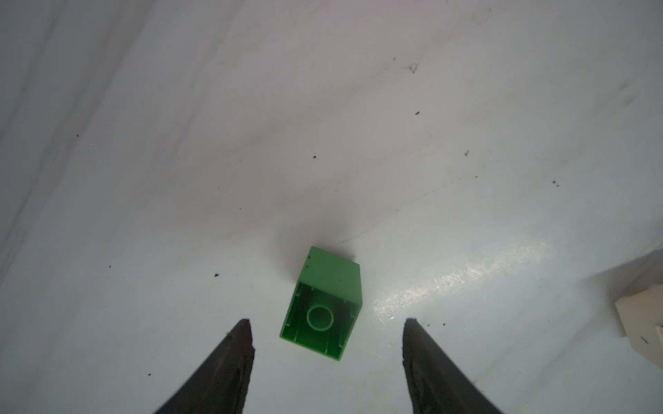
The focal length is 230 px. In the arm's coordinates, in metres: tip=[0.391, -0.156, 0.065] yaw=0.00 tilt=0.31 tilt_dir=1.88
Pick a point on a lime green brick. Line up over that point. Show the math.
Lime green brick: pixel (325, 304)
Going straight down, the gripper lands at: (332, 305)
Error right in the picture ≈ -0.003 m
Error up in the picture ≈ 0.000 m
Picture right, in the arm's axes = (cos(yaw), sin(yaw)) = (cos(0.00), sin(0.00)) = (1.000, 0.000)
Picture up, in the arm's axes = (-sin(yaw), cos(yaw)) = (0.000, 1.000)
Move = error right × picture right + error up × picture up = -0.003 × (1.000, 0.000) + 0.000 × (0.000, 1.000) = (-0.003, 0.000) m
Target = tip + move = (0.391, -0.156) + (-0.003, 0.000) = (0.388, -0.156) m
Length of the move = √((-0.003)² + 0.000²) = 0.003 m
Lined up before moving (within 0.02 m)? 0.003 < 0.02, so yes
